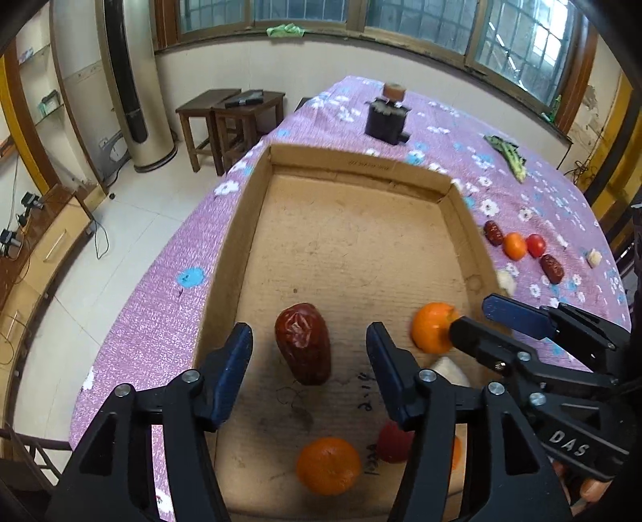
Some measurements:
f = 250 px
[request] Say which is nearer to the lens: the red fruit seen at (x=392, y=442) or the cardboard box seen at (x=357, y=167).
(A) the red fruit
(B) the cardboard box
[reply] A
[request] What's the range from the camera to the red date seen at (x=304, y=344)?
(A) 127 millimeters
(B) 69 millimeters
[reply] A
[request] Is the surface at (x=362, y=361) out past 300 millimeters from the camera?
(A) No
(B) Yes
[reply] A
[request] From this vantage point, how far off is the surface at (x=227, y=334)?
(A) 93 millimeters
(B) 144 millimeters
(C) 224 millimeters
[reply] B
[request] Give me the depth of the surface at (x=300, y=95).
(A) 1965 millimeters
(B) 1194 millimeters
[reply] B
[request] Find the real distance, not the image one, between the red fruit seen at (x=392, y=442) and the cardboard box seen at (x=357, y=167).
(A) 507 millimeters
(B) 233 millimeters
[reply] B
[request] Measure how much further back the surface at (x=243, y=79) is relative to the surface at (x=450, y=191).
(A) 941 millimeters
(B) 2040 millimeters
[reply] A
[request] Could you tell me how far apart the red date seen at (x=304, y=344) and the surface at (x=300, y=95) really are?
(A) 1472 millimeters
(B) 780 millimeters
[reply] A
